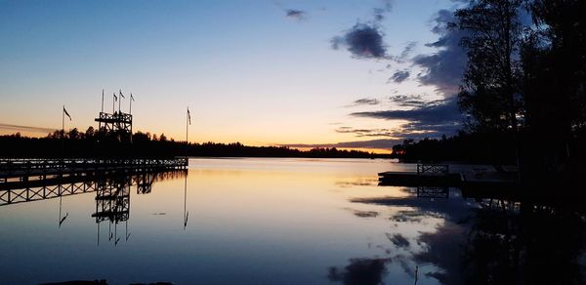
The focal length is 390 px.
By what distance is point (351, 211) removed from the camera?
29.2 m

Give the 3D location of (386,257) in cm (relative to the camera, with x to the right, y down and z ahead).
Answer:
(365, 449, 1505)

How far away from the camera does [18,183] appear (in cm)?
4022

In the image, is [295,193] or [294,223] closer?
[294,223]

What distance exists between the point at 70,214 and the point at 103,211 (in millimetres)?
1932

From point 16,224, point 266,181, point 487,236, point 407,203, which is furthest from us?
point 266,181

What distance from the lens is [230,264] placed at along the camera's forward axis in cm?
1402

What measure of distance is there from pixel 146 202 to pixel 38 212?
8.27m

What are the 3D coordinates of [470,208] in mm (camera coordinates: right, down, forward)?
(13095, 4870, 28453)

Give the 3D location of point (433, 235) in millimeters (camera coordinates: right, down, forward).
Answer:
(6965, 4635, 19141)

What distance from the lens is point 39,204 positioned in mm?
29047

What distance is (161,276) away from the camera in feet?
40.1

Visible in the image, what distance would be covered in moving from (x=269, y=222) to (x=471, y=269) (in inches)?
547

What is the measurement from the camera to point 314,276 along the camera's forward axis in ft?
41.4

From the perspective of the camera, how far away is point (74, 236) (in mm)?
18578

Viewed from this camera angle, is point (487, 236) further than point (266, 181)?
No

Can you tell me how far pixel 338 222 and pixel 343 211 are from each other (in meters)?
5.02

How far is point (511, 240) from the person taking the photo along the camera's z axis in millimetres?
16094

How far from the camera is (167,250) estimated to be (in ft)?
52.9

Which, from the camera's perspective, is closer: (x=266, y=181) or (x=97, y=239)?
(x=97, y=239)

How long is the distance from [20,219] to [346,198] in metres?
27.2

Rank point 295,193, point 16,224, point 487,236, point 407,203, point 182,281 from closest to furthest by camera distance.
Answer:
point 182,281
point 487,236
point 16,224
point 407,203
point 295,193

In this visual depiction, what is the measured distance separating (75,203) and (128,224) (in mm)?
10993
